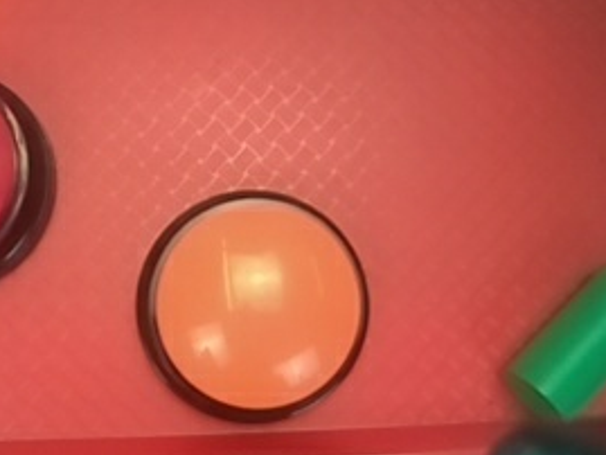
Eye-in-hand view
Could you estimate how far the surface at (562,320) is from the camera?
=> 294 mm
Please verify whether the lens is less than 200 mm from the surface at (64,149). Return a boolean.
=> false
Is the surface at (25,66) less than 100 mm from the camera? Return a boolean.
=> false
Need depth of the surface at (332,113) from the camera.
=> 304 mm
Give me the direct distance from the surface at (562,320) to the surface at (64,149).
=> 204 mm
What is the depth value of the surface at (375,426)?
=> 288 mm
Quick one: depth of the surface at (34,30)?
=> 292 mm
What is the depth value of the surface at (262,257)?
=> 259 mm
